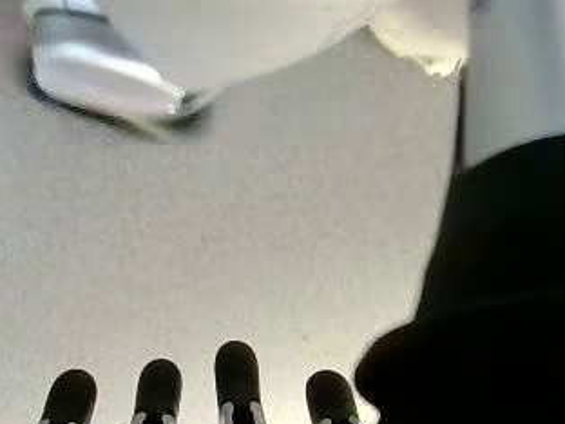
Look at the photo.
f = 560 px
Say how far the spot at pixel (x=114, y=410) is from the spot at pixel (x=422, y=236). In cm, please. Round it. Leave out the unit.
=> 41
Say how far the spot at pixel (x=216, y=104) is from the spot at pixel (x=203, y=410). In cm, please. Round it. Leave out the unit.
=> 36
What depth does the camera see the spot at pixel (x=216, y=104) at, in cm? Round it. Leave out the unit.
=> 57
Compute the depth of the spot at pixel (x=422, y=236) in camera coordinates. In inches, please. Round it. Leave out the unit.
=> 26
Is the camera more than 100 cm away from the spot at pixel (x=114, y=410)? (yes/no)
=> no
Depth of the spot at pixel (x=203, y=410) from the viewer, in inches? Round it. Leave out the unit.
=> 26
